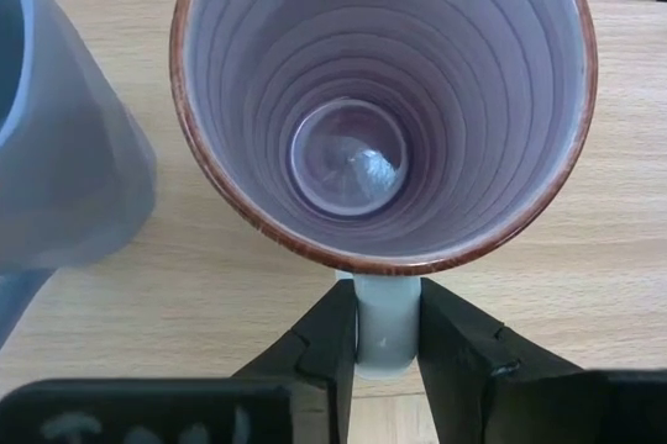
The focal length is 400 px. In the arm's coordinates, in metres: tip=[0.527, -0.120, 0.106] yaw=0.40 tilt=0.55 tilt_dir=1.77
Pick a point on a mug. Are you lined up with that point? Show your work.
Mug: pixel (385, 116)
Spot straight below the gripper: (380, 291)
Error right in the image ≈ 0.010 m
Error up in the image ≈ 0.066 m
Image right, in the arm's axes = (cos(yaw), sin(yaw)) = (cos(0.40), sin(0.40)) = (0.921, 0.389)
Image up, in the arm's axes = (-sin(yaw), cos(yaw)) = (-0.389, 0.921)
Move = error right × image right + error up × image up = 0.010 × (0.921, 0.389) + 0.066 × (-0.389, 0.921) = (-0.016, 0.065) m
Goal = tip + move = (0.527, -0.120) + (-0.016, 0.065) = (0.511, -0.055) m
Distance to move = √((-0.016)² + 0.065²) = 0.067 m
Lined up (within 0.02 m)? 0.067 ≥ 0.02, so no
